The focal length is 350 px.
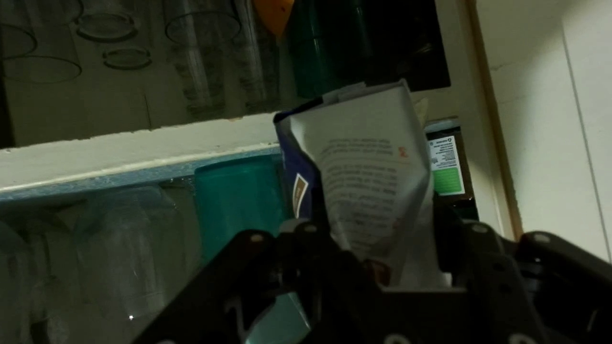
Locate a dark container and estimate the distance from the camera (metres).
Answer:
[447, 167], 0.415 metres

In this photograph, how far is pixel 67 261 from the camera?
0.413 m

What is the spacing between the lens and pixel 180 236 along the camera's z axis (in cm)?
34.1

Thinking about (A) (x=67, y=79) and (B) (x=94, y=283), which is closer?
(B) (x=94, y=283)

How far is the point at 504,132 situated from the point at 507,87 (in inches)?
1.08

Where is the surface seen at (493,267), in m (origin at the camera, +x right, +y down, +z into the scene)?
(0.050, 0.026, 0.096)

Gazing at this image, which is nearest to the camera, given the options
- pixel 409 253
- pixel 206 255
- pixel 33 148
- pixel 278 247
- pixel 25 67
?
pixel 278 247

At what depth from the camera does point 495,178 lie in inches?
9.47

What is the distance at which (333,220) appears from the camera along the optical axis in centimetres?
14.7

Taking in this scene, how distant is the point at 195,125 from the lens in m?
0.210

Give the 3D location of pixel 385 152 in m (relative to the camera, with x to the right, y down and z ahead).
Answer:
(0.034, -0.009, 0.153)

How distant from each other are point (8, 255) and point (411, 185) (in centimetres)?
34.5

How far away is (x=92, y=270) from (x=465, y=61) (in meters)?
0.348

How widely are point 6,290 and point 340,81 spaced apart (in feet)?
1.436

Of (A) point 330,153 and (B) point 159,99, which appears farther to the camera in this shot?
(B) point 159,99

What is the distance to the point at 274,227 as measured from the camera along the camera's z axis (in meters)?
0.297

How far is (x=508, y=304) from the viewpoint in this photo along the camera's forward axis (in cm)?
8.0

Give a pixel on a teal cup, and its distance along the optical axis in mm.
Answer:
(239, 200), 284 mm

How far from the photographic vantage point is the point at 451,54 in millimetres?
260
